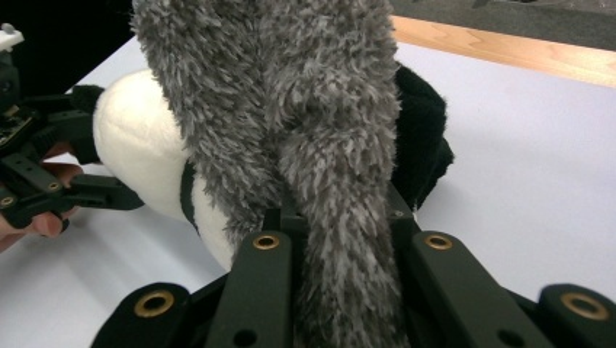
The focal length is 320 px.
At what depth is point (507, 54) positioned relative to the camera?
1.060ft

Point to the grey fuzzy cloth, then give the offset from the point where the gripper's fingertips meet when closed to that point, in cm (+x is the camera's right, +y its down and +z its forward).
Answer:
(320, 145), offset (-0.6, -1.4, -3.3)

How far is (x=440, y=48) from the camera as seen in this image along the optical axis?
348 millimetres

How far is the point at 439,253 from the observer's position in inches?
2.71

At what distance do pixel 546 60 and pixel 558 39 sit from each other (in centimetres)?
120.9

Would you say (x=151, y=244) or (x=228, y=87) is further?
(x=151, y=244)

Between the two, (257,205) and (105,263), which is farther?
(105,263)

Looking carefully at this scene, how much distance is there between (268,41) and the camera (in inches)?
3.51

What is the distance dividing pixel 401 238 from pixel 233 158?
0.173 feet

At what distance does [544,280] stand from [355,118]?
0.20 metres

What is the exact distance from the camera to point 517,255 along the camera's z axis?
207 mm

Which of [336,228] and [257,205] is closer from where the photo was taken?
[336,228]

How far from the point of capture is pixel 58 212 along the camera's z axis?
0.763 feet

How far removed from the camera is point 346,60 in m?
0.08

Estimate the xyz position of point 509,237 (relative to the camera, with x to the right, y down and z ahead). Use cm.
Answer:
(13.8, 4.4, 21.5)

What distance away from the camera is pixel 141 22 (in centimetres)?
8.8

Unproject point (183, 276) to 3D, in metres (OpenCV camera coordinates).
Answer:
(-0.101, 0.084, 0.256)

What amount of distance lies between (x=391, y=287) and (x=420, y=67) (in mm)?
295
